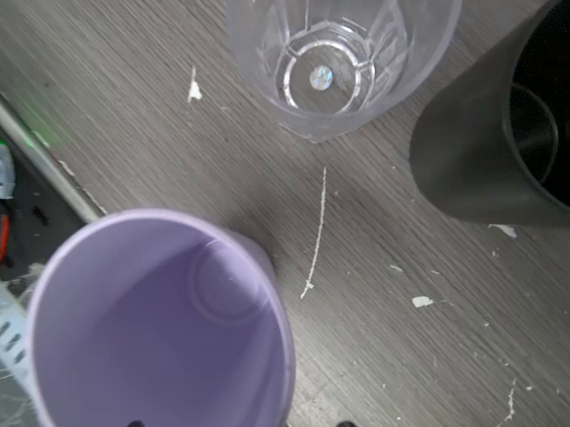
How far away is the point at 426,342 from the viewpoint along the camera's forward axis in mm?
220

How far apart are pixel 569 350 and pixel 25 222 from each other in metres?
0.350

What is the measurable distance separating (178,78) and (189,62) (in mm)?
11

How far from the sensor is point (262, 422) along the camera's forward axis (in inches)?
4.22

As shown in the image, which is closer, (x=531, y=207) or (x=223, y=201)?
(x=531, y=207)

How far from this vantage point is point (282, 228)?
222 mm

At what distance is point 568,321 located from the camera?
217 mm

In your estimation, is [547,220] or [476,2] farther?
[476,2]

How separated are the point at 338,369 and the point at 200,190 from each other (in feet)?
0.461

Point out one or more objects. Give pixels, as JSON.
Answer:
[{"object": "clear glass", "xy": [337, 36]}, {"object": "lilac tumbler", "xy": [157, 335]}]

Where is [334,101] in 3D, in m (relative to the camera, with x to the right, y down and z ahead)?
(0.028, -0.062, 0.219)

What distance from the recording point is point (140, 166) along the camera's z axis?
0.224 meters

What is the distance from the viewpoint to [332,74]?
0.218 metres

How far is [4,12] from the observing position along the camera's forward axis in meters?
0.224

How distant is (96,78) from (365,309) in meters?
0.224

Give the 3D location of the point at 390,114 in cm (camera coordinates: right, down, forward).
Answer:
(6.1, -5.4, 21.9)

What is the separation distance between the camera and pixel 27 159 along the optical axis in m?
0.223
